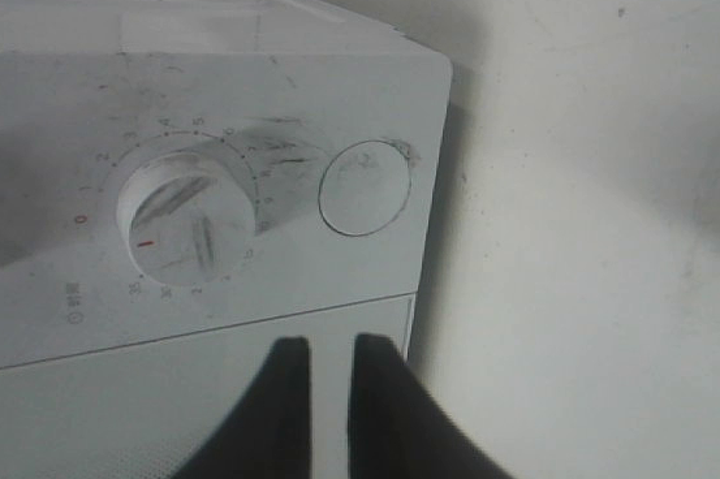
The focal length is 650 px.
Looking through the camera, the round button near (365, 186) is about 22.2 centimeters away.
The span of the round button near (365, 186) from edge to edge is 3.5 centimeters.
